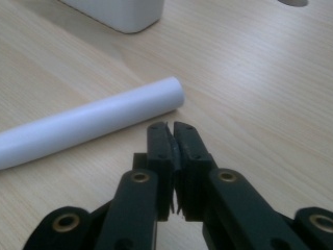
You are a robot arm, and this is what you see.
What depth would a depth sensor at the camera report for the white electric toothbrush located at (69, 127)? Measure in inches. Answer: 5.8
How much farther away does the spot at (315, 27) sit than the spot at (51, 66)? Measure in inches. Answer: 3.9
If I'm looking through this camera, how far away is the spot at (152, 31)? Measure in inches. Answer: 10.0
